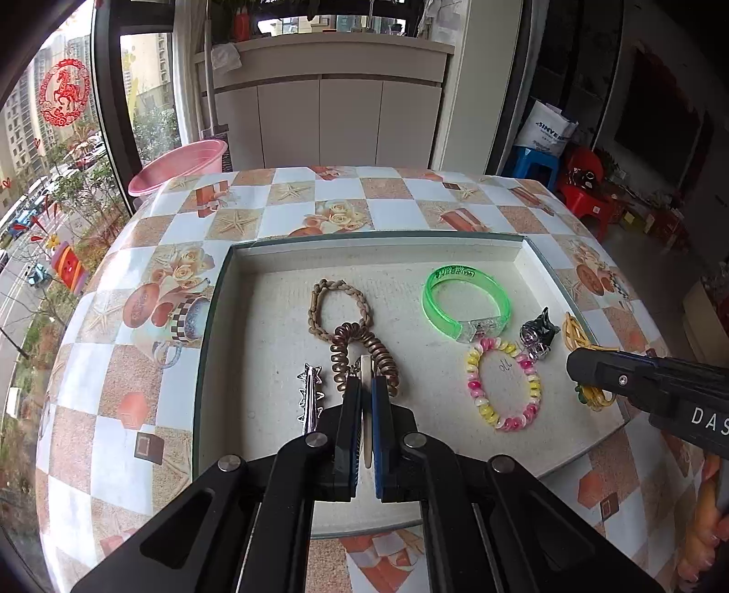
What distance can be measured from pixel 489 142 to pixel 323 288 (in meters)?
1.373

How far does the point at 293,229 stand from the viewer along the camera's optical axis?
0.937ft

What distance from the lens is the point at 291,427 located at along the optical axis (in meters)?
0.159

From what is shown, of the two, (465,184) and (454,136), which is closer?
(465,184)

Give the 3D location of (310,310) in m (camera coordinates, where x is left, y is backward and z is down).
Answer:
(0.042, -0.207, -0.001)

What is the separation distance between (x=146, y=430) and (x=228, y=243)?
0.200 m

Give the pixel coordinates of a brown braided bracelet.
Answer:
(340, 308)

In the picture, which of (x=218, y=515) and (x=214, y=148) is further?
(x=214, y=148)

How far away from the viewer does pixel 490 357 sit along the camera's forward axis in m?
0.198

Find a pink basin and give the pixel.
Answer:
[182, 167]

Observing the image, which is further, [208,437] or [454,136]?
[454,136]

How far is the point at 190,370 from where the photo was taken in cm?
17.5

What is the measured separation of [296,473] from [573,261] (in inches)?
15.32

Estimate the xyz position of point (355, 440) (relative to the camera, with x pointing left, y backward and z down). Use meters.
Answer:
(0.004, -0.081, 0.040)

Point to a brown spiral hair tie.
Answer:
(381, 355)

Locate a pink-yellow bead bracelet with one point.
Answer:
[504, 386]

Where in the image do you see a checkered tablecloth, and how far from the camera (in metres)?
(137, 365), 0.165 metres

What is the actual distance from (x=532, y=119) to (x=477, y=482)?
1.673 metres

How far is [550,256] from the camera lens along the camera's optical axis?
0.297m

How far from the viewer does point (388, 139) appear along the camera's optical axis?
1.218 metres

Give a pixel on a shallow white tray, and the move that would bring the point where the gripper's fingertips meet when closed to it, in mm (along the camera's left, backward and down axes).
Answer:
(378,256), offset (-10, -117, -85)

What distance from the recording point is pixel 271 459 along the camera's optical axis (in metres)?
0.074

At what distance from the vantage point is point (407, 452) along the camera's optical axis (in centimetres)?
7.5
